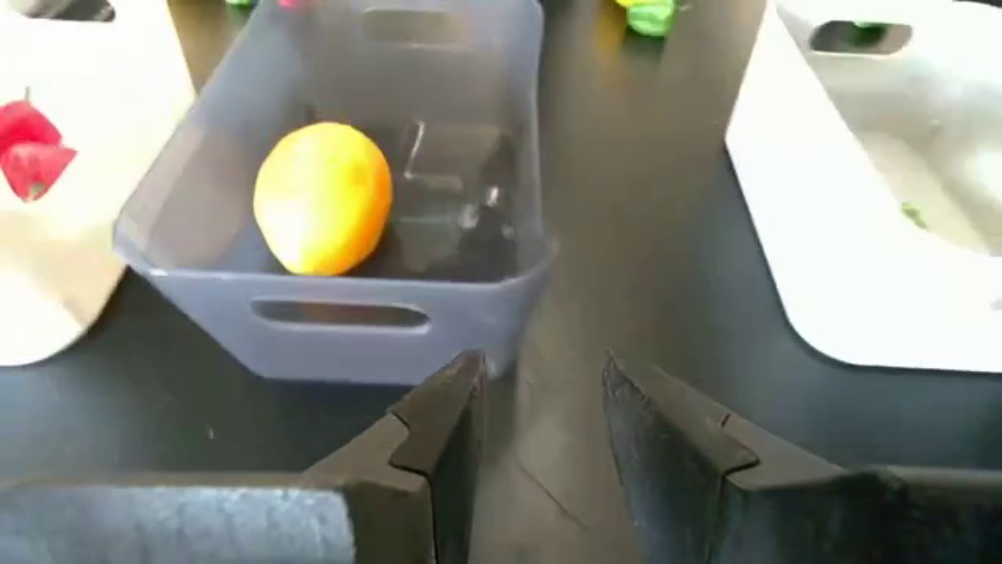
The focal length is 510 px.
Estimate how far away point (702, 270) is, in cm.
26.2
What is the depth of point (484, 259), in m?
0.255
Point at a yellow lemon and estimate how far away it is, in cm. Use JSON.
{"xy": [324, 185], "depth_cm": 20.4}
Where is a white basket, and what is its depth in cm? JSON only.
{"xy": [102, 71], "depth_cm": 28.7}
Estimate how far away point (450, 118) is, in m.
0.317
